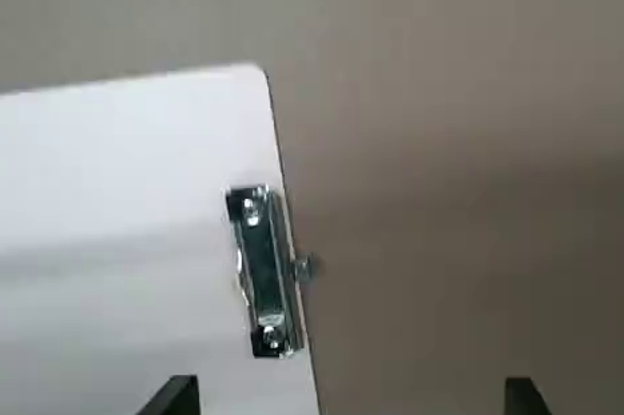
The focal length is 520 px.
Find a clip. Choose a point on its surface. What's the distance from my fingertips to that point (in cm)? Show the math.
Where the fingertips would meet: pixel (355, 385), depth ≈ 15.6 cm
Clip: pixel (263, 271), depth ≈ 27.6 cm
Ahead = object depth - fingertip depth = 27.6 - 15.6 = 12.0 cm
Right of the fingertips ≈ -5.5 cm
Down from the fingertips ≈ -2.2 cm
Straight-line distance = sqrt(ahead^2 + right^2 + down^2) = sqrt(12.0^2 + (-5.5)^2 + (-2.2)^2) = 13.4 cm
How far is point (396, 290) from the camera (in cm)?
28.6
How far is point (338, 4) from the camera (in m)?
0.25
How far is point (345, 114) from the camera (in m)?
0.27
